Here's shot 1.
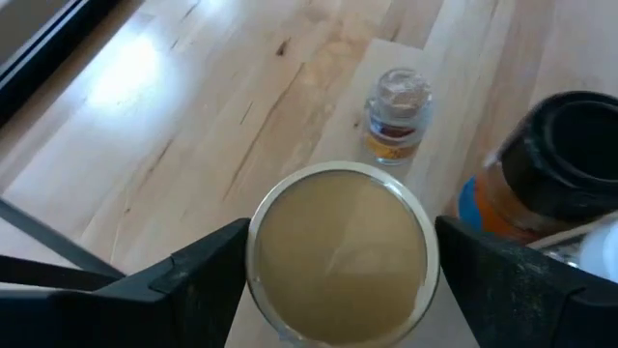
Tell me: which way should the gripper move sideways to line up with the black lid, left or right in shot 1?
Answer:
right
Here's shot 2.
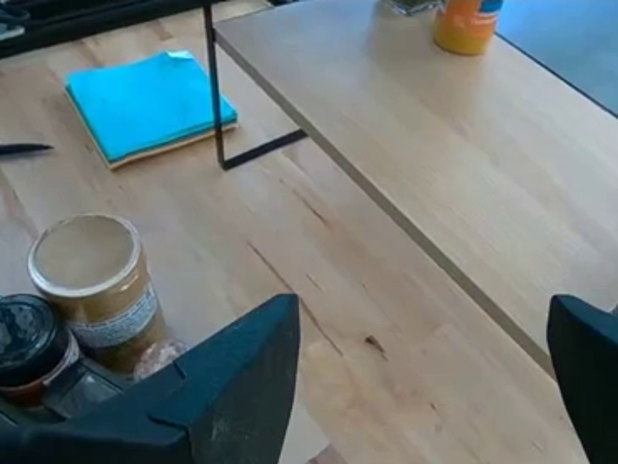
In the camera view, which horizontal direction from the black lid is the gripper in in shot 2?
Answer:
right
